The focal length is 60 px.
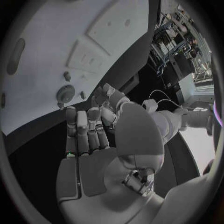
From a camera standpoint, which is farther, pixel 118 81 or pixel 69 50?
pixel 118 81

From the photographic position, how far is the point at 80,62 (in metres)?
0.116

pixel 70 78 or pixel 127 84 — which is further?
pixel 127 84

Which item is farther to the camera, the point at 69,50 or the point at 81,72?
the point at 81,72

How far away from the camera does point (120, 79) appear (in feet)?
1.453

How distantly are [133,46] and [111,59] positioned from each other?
0.111 meters

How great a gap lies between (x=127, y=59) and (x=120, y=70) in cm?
6.6

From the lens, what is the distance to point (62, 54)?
3.11 inches

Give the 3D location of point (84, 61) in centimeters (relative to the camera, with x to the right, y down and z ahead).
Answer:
(-6.1, -9.5, 12.5)

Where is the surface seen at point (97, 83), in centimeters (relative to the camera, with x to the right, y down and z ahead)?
(-5.7, -10.4, 27.0)

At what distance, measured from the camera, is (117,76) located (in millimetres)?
373

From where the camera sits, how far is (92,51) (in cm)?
11.3

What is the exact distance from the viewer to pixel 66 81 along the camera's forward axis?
140 mm

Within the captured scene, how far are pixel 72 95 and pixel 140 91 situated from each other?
2.685 meters

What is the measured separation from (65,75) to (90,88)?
153 mm

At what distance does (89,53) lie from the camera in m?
0.115

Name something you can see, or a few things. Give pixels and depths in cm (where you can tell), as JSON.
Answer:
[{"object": "small gear", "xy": [63, 95], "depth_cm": 14.8}, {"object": "board", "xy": [42, 56]}]

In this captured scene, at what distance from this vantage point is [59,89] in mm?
137
